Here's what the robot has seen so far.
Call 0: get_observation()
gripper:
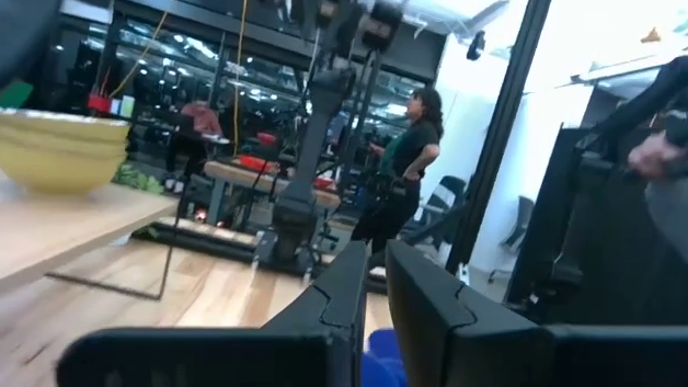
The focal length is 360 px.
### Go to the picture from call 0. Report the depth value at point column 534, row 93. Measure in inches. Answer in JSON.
{"answer_in": 147.7}

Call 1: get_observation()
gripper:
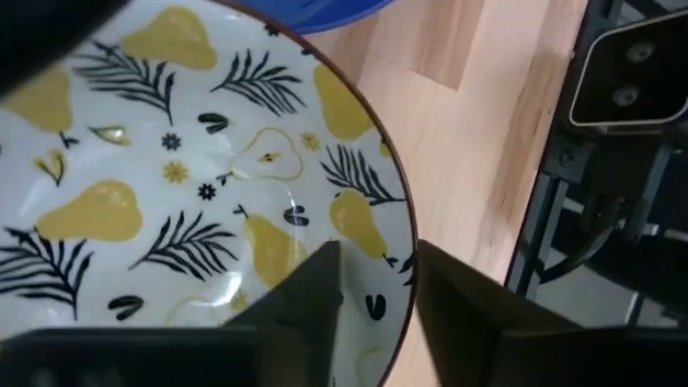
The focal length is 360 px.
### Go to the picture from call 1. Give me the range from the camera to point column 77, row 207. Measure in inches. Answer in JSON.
{"answer_in": 4.0}

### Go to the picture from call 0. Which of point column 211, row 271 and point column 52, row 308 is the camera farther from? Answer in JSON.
{"answer": "point column 211, row 271"}

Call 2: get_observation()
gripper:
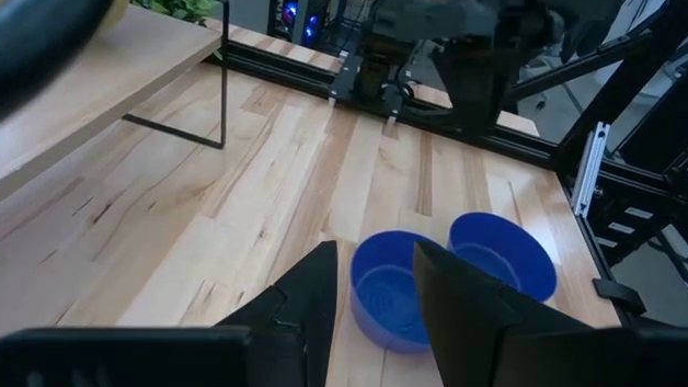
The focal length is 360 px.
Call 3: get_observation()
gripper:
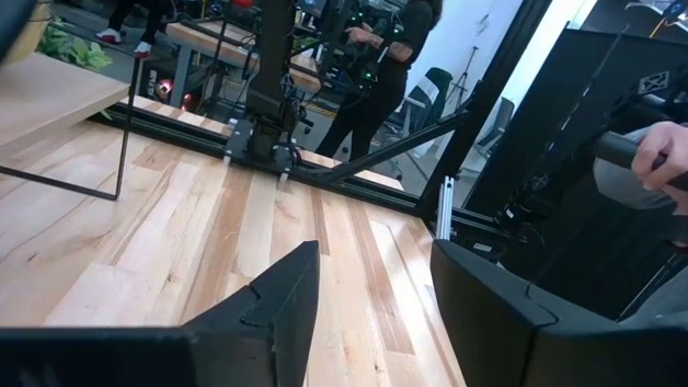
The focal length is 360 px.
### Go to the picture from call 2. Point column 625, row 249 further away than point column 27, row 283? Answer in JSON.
{"answer": true}

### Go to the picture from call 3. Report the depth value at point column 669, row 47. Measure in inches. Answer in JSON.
{"answer_in": 78.0}

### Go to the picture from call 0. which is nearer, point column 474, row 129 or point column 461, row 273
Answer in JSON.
{"answer": "point column 461, row 273"}

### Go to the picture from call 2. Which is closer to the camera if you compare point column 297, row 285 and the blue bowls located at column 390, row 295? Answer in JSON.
{"answer": "point column 297, row 285"}

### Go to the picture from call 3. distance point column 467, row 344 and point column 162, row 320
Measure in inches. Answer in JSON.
{"answer_in": 12.8}

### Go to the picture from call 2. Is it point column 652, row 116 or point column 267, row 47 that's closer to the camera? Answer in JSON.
{"answer": "point column 267, row 47"}

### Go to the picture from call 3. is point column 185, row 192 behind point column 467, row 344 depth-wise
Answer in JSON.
{"answer": true}

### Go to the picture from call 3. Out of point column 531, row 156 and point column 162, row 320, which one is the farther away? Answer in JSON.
{"answer": "point column 531, row 156"}

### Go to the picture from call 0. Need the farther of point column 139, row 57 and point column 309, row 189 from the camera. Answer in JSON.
{"answer": "point column 139, row 57"}

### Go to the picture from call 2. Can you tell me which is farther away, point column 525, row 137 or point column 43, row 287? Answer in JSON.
{"answer": "point column 525, row 137"}

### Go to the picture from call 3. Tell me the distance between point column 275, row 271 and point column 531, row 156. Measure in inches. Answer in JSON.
{"answer_in": 116.0}

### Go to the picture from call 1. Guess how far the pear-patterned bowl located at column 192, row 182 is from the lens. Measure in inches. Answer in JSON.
{"answer_in": 4.4}

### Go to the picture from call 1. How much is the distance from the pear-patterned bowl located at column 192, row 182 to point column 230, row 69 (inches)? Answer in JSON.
{"answer_in": 1.7}

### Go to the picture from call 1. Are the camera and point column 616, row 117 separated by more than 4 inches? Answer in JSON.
{"answer": true}

